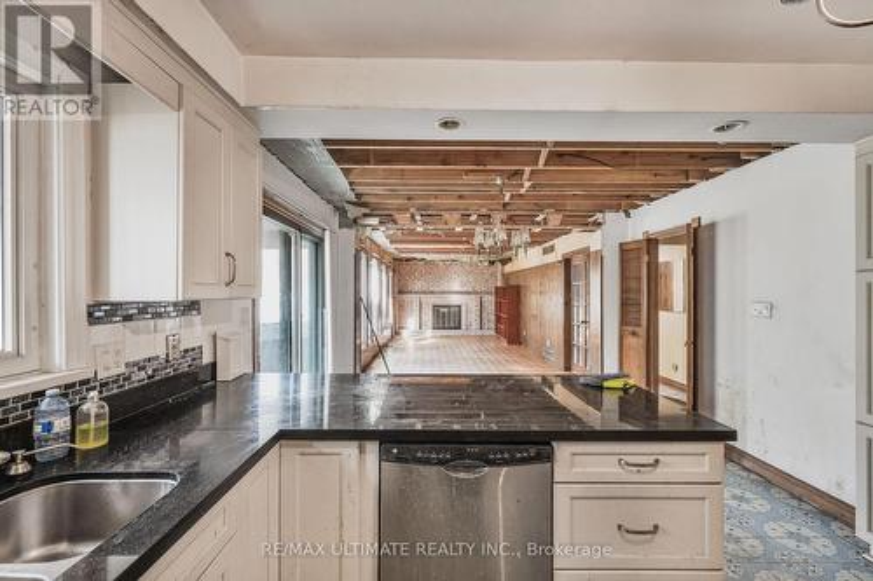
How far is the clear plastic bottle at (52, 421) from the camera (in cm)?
133.1
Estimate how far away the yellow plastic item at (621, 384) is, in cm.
229.4
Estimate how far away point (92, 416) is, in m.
1.430
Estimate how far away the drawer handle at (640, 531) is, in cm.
164.5
